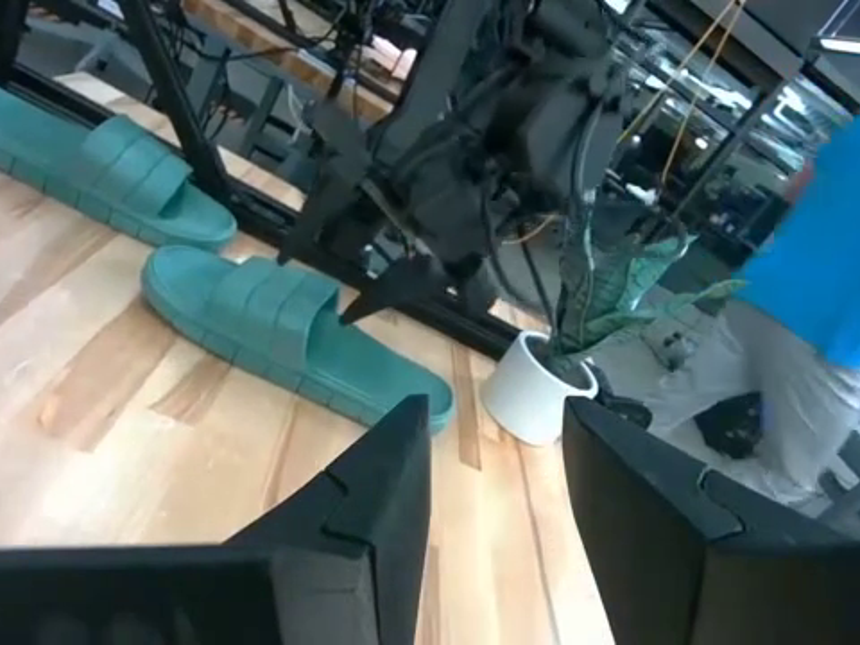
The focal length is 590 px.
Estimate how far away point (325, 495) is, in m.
0.068
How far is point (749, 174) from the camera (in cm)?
498.7
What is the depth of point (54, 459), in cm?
30.1
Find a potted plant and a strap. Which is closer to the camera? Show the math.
Potted plant: at (543, 373), depth ≈ 54.9 cm
Strap: at (133, 171), depth ≈ 47.4 cm
Comparison: 47.4 < 54.9
Closer: strap
